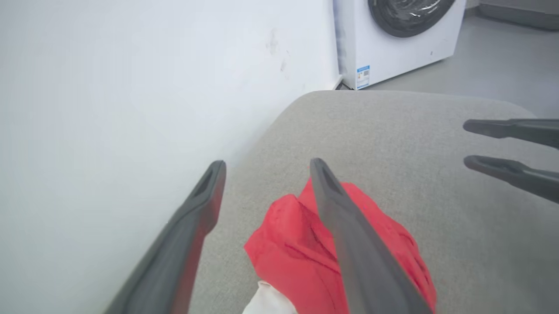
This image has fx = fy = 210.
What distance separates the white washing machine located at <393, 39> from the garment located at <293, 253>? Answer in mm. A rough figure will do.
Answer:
Estimated: 1201 mm.
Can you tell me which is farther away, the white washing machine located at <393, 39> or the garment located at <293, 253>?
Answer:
the white washing machine
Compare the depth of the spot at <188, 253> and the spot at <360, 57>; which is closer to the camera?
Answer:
The spot at <188, 253> is the nearer one.
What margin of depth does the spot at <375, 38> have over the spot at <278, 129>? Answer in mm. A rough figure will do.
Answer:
Roughly 497 mm farther from the camera.
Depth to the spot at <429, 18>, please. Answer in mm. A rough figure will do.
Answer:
It's 1048 mm away.
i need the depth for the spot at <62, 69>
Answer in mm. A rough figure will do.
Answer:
Its depth is about 309 mm.
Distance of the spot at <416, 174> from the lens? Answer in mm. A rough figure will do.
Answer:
It's 322 mm away.
